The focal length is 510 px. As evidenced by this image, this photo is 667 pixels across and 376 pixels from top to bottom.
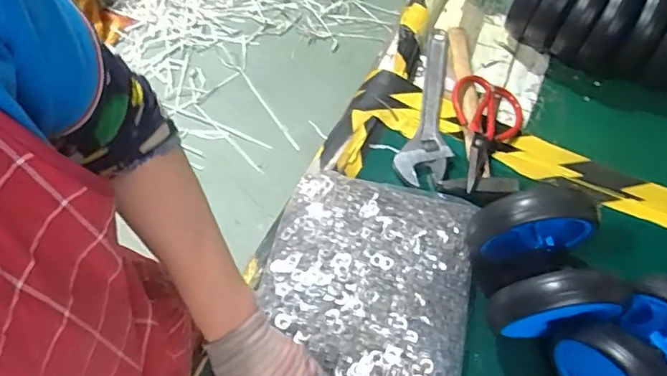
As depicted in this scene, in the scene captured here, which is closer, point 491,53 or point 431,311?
point 431,311

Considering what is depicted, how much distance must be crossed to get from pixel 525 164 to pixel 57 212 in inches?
22.83

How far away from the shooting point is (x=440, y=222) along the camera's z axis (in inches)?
23.13

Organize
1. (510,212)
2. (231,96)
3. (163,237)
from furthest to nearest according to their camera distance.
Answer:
(231,96)
(510,212)
(163,237)

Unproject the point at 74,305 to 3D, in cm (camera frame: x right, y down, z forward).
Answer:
(-12.3, 5.6, 24.3)

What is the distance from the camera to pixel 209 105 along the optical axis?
1539 millimetres

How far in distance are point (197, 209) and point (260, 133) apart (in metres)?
1.11

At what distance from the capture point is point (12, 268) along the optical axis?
0.21 metres

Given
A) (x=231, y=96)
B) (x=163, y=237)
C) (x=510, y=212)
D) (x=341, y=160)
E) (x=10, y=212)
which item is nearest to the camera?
(x=10, y=212)

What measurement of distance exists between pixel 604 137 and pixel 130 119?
2.005 ft

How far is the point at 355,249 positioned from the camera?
554mm

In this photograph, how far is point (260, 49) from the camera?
5.552 ft

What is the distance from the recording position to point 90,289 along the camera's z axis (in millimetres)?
256

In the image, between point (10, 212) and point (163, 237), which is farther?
point (163, 237)

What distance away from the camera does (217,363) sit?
44.1 cm

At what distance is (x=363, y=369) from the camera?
50.2cm

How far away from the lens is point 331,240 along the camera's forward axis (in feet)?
1.85

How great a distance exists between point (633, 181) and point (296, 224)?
1.444 feet

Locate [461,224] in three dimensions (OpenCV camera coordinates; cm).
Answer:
(14.8, 4.2, 59.2)

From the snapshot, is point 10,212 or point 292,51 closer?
point 10,212

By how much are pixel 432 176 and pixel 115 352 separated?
458mm

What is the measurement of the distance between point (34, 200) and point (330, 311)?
0.34 metres

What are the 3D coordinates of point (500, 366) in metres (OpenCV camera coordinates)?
(0.178, 0.190, 0.546)
